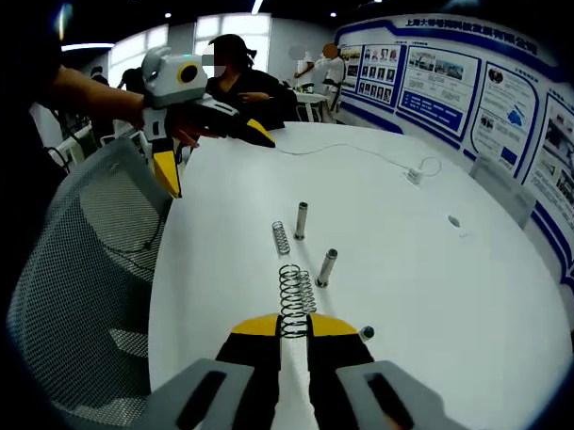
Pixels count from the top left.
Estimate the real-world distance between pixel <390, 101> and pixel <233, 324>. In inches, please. 128.8 in.
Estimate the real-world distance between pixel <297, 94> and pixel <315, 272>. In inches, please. 85.0 in.
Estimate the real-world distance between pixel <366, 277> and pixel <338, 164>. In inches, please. 13.3 in.
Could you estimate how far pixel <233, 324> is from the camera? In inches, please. 7.2 in.
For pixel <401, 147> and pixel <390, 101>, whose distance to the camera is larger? Pixel <390, 101>.
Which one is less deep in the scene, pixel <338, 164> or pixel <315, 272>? Pixel <315, 272>.
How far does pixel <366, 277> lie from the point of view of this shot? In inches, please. 9.4 in.
